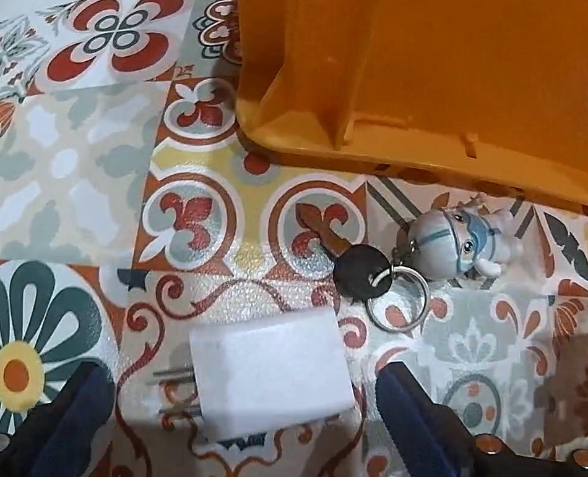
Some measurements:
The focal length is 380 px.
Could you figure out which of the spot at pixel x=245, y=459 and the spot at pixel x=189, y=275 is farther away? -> spot at pixel x=189, y=275
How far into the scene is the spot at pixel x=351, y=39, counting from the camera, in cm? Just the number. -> 10.4
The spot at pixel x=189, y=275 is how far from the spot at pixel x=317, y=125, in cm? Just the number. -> 7.7
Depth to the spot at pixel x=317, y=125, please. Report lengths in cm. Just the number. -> 14.7
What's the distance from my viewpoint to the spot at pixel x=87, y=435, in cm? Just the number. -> 8.1
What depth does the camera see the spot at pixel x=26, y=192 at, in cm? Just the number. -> 14.7
